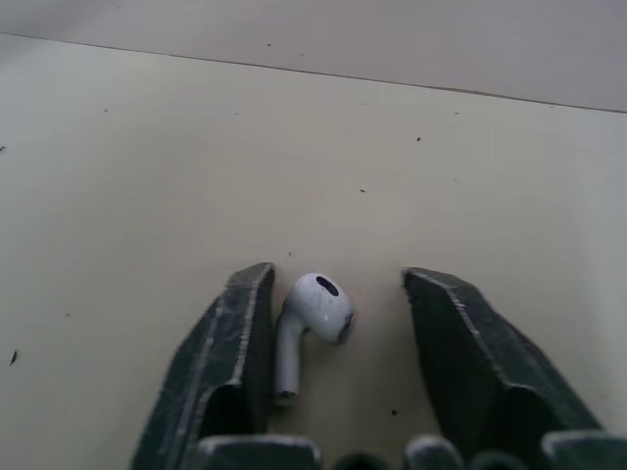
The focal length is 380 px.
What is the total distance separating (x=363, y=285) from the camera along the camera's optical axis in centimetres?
10.5

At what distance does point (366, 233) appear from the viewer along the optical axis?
114 millimetres

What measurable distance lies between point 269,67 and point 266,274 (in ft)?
0.378

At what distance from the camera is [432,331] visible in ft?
0.265

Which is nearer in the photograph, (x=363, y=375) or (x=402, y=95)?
(x=363, y=375)

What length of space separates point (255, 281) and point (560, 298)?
0.081 m

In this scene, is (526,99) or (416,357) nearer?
(416,357)

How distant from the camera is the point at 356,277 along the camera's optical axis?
10.6 centimetres

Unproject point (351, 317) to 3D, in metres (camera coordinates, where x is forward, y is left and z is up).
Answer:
(0.095, -0.008, -0.020)

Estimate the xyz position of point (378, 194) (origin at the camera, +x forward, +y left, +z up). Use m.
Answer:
(0.122, -0.019, 0.014)

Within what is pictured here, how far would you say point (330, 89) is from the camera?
0.510ft

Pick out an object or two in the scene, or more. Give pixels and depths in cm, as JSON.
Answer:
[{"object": "white earbud", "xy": [312, 312], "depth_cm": 8.9}]

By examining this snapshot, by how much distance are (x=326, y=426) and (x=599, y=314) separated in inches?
3.00

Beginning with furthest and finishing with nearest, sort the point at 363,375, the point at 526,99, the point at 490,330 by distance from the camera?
1. the point at 526,99
2. the point at 363,375
3. the point at 490,330

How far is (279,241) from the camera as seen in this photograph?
113mm

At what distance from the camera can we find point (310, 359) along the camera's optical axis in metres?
0.094

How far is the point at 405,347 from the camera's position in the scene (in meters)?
0.096

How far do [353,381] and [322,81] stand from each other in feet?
0.395
